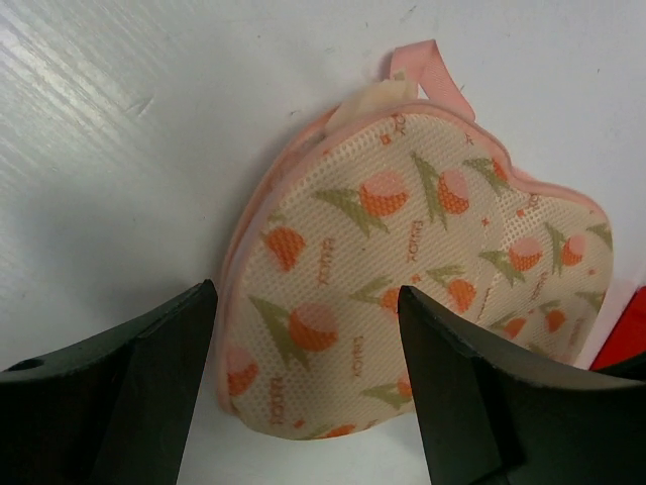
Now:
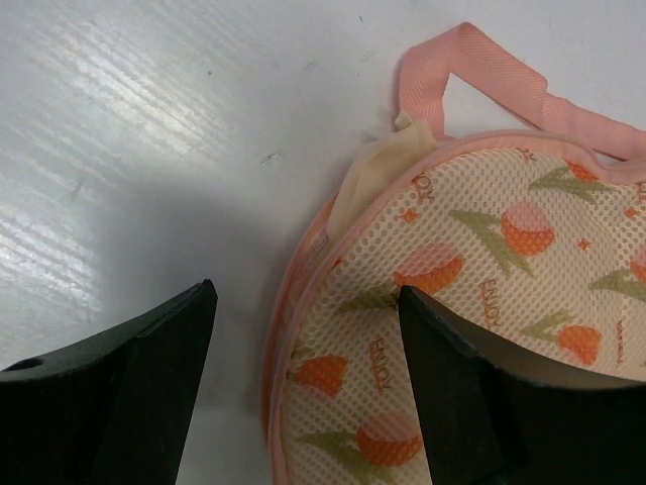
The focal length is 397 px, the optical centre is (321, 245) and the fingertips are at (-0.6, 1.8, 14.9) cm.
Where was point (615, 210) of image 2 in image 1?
[511, 207]
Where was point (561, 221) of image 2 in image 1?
[476, 198]
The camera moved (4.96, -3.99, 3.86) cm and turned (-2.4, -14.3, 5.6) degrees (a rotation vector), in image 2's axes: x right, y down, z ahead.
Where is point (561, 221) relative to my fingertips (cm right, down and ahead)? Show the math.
In image 1: (476, 198)
Lens distortion: small
Without the rotation = (476, 198) rotated by (2.4, 14.3, -5.6) degrees = (600, 150)
Disparity in y = 150 - 221 = -71 px
Pixels from centre = 150 - 245 = -95 px
Depth = (focal length · move down - pixels from centre · move ahead) / disparity = (397 · (-3.99) - (-95) · 3.86) / (-71) = (-1584.03 - (-366.7)) / (-71) = -1217.33 / (-71) = 17.1 cm
Right of the camera = (x - centre x) · depth / focal length = (561 - 321) · 17.1 / 397 = 10.3 cm
Down from the camera = (y - centre y) · depth / focal length = (221 - 245) · 17.1 / 397 = -1.0 cm
From the fingertips = (right, down, depth) - fingertips = (10.3, -1.0, 17.1) - (-0.6, 1.8, 14.9) = (10.9, -2.8, 2.2) cm
Between the fingers? no
